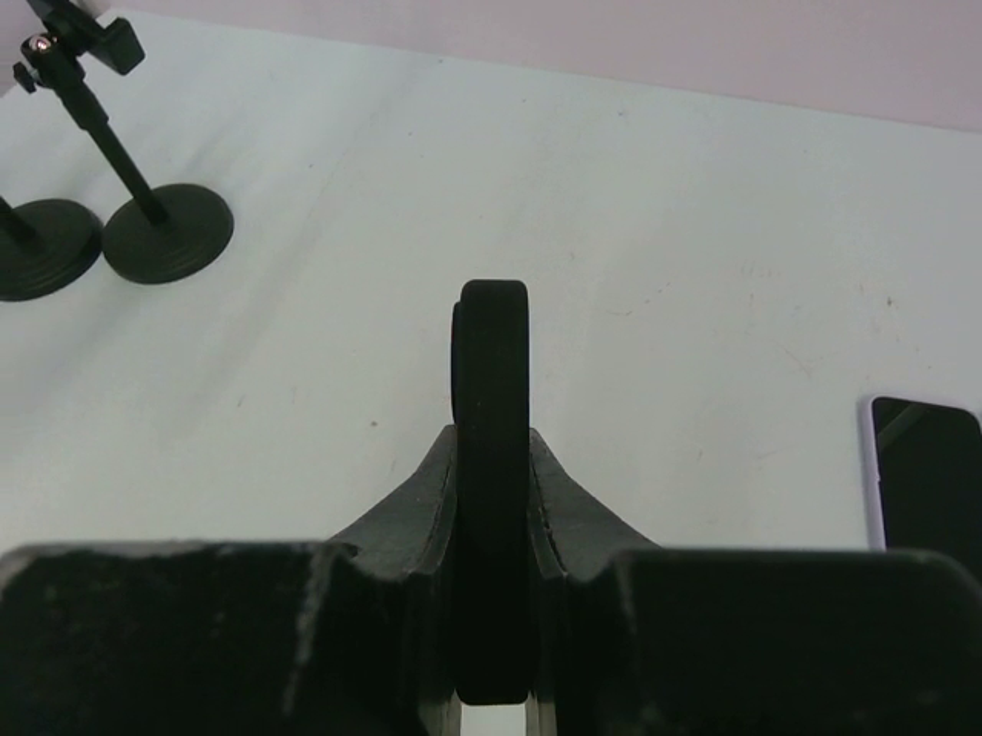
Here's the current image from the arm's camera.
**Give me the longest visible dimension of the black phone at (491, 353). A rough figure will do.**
Approximately 7 centimeters.

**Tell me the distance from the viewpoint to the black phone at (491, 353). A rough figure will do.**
Approximately 11 centimeters.

